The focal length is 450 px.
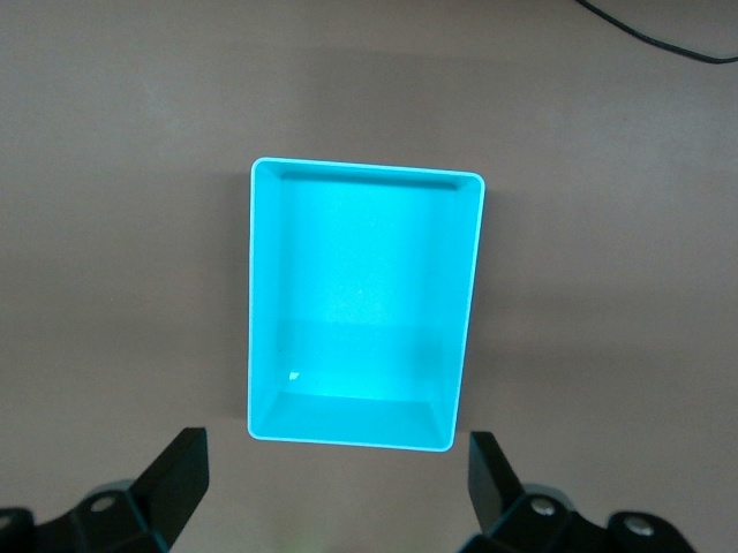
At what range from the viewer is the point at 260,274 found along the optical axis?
50.2 cm

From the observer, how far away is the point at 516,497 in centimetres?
11.3

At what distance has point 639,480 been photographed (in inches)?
25.16

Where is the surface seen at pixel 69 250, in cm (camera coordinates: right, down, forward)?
(-39.5, -3.6, 57.8)

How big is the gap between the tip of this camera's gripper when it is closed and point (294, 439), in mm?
385

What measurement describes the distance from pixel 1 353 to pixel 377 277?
527 mm

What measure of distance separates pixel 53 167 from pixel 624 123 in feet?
2.331

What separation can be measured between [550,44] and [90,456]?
32.52 inches

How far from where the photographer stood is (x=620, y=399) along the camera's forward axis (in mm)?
613

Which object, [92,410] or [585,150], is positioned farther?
[92,410]

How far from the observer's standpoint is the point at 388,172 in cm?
48.4

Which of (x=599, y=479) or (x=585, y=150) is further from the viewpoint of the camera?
(x=599, y=479)

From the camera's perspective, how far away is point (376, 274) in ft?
1.901

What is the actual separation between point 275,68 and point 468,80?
23.2 centimetres

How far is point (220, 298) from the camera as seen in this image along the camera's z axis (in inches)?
23.21

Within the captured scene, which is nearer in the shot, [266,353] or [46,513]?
[266,353]

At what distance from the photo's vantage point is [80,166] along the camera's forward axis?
556mm

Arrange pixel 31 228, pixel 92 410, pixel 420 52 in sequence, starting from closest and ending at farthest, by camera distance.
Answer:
pixel 420 52 < pixel 31 228 < pixel 92 410

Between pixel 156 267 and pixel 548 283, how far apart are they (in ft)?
1.683

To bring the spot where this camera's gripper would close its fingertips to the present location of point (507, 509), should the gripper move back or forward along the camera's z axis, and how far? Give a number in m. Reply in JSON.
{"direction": "back", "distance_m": 0.053}

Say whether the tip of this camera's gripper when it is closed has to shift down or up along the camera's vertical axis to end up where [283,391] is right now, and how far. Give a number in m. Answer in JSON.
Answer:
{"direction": "down", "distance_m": 0.095}

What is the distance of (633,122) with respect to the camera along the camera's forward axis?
0.539m

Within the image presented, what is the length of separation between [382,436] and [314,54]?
46.2 cm

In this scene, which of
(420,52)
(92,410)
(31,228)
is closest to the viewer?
(420,52)

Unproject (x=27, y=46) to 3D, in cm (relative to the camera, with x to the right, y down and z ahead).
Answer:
(-41.0, -27.6, 52.7)

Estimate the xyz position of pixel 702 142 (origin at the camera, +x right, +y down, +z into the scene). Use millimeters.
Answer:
(407, -168, 543)

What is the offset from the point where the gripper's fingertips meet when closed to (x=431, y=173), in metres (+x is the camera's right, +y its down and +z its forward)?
(0.073, -0.168, 0.296)
